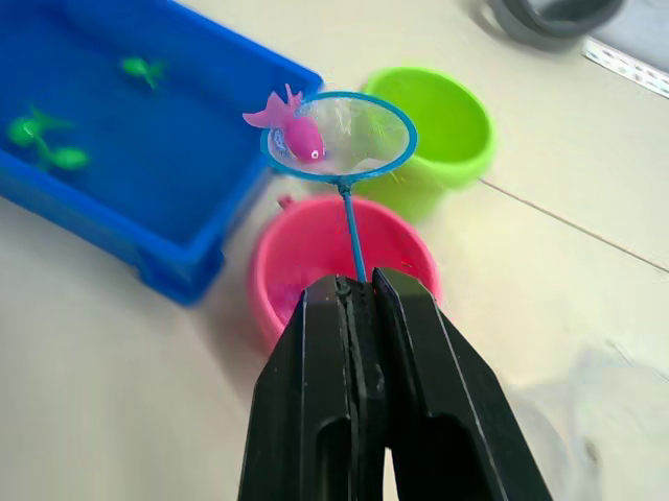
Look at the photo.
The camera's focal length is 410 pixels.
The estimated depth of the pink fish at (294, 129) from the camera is 20.5 cm.
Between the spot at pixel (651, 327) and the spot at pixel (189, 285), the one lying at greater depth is the spot at pixel (651, 327).
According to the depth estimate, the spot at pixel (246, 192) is 25.6 cm from the camera.
